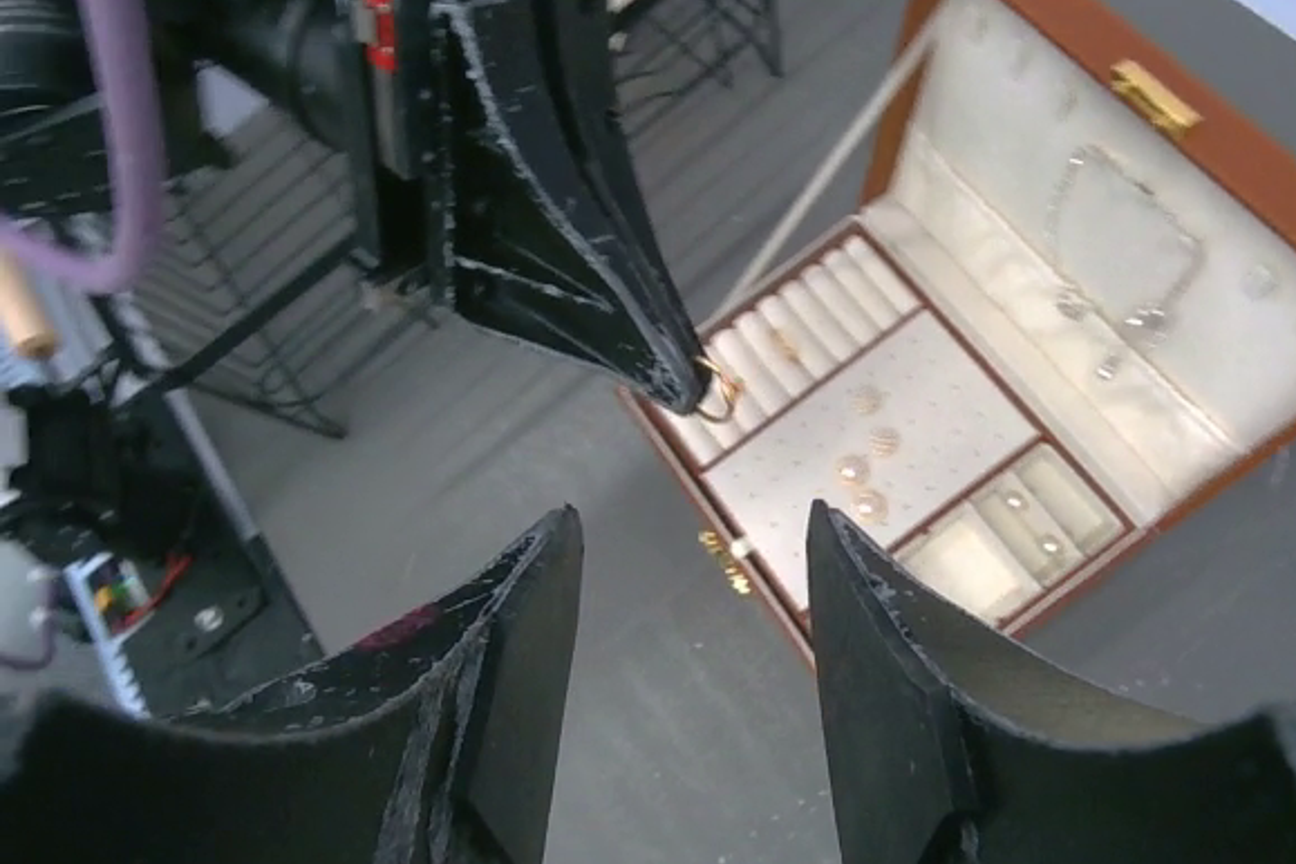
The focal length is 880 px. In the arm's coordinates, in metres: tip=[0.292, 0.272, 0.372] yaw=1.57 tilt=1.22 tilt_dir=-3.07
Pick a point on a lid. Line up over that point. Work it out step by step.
Lid: at (1010, 88)
Spot straight below the gripper: (824, 662)
Offset right in the image ≈ 0.098 m
Offset up in the image ≈ 0.222 m
Image right, in the arm's axes = (cos(yaw), sin(yaw)) = (cos(1.57), sin(1.57)) = (0.001, 1.000)
Image up, in the arm's axes = (-sin(yaw), cos(yaw)) = (-1.000, 0.001)
Move = offset right × image right + offset up × image up = 0.098 × (0.001, 1.000) + 0.222 × (-1.000, 0.001) = (-0.222, 0.098) m
Target = tip + move = (0.292, 0.272) + (-0.222, 0.098) = (0.070, 0.370) m
Length of the move = √((-0.222)² + 0.098²) = 0.243 m
Lined up before the move (within 0.02 m)? 0.243 ≥ 0.02, so no
